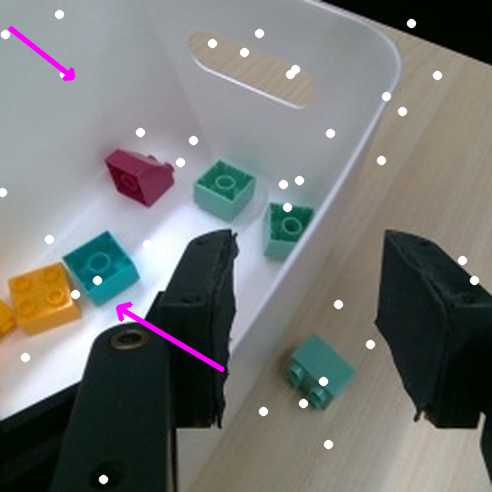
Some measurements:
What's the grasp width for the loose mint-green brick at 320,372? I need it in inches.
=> 1.2
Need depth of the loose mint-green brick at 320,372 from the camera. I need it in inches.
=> 9.3
